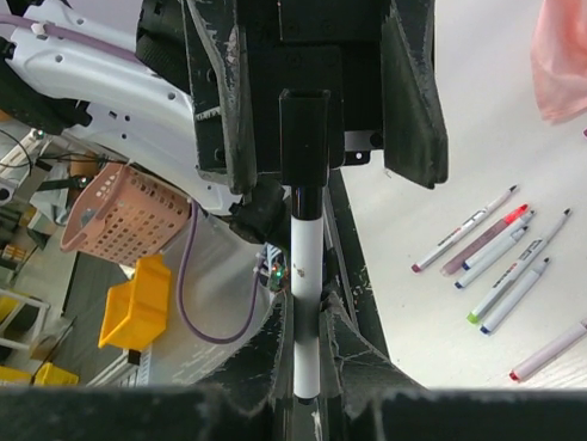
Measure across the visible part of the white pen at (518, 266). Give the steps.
Physical size ~ 13.3 cm
Edges: (470, 322), (568, 209)
Size in pixels = sqrt((568 - 470)**2 + (322 - 209)**2) = 150 px
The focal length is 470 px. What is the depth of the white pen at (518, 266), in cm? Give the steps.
Distance = focal length * physical size / size in pixels = 470 * 13.3 / 150 = 41.7 cm
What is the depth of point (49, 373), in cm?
319.3
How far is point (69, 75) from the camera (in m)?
0.354
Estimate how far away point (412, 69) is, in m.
0.133
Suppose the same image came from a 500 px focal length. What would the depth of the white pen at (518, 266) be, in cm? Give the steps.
Distance = focal length * physical size / size in pixels = 500 * 13.3 / 150 = 44.3 cm
